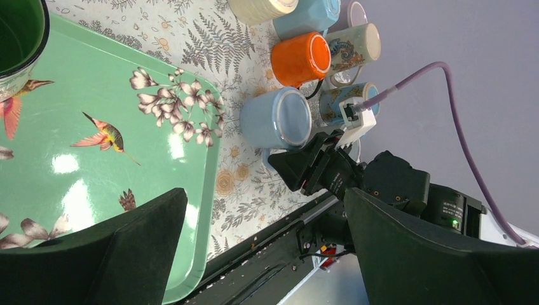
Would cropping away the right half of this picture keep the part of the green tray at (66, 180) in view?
Yes
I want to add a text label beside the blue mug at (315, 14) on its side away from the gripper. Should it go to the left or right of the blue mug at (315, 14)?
Right
